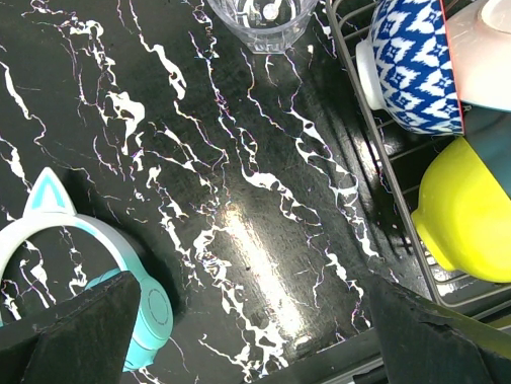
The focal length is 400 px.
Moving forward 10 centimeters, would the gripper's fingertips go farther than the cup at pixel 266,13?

no

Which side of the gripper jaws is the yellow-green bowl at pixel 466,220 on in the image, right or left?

right

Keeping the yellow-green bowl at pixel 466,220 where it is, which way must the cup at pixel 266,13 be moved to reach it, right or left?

right

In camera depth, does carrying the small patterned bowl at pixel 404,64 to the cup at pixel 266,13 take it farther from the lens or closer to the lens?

farther

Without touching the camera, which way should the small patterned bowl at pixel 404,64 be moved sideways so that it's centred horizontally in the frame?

left

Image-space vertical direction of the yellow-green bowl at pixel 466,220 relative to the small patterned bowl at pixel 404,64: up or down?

down

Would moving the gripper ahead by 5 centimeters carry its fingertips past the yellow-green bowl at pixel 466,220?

no

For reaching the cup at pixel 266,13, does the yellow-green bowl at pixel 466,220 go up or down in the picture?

up

